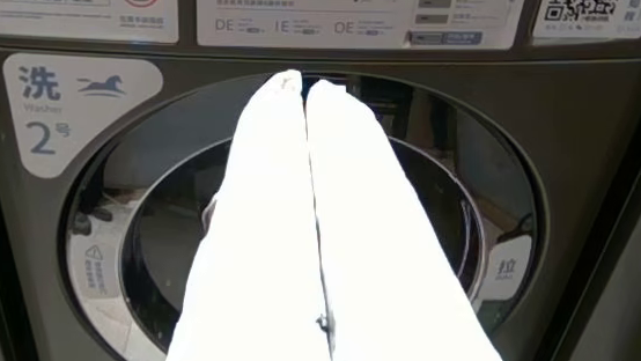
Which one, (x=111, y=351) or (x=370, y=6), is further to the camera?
(x=111, y=351)

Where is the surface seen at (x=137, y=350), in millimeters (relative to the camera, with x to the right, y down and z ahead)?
(-230, 212, 944)

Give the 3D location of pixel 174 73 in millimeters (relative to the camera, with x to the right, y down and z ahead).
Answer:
(-133, -97, 683)

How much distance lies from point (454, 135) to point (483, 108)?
0.042 m

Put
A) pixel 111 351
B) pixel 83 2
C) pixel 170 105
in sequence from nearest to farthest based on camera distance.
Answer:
1. pixel 83 2
2. pixel 170 105
3. pixel 111 351

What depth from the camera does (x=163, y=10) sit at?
2.101 feet

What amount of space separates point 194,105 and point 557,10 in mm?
333

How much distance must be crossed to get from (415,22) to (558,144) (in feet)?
0.724

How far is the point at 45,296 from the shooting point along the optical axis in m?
0.891

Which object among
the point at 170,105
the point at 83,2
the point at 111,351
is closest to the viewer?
the point at 83,2

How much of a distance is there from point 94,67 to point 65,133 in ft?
0.282

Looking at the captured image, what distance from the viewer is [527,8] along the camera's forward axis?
2.220ft

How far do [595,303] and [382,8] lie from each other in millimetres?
524

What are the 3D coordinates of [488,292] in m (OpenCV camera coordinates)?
(0.193, 0.130, 0.926)

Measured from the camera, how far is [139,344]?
936mm

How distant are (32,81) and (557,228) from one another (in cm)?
57.8

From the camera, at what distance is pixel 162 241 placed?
2.768 feet

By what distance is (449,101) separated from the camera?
0.738 m

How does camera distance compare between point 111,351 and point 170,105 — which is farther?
point 111,351

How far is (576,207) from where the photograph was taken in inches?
33.95

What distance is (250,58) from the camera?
67.8 cm

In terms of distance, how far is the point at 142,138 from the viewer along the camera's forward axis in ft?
2.424
